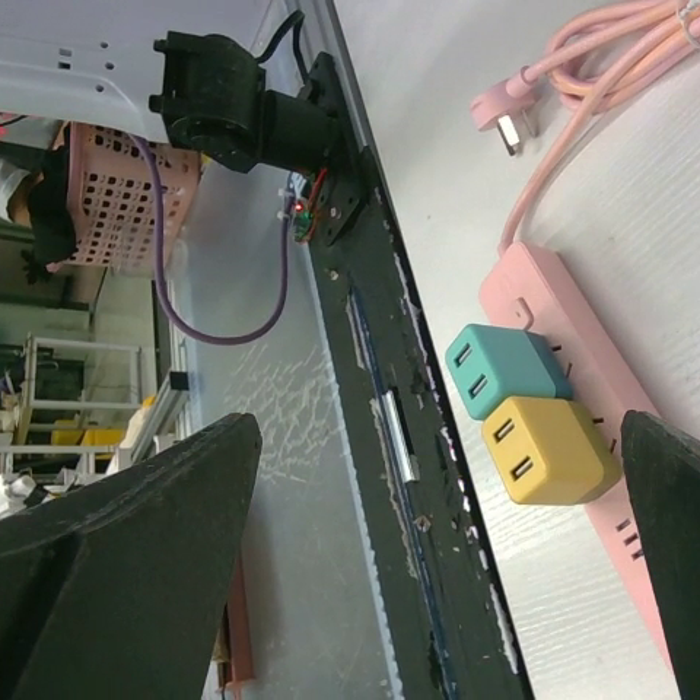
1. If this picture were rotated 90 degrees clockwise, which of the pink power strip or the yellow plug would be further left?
the yellow plug
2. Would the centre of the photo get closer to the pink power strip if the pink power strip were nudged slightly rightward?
no
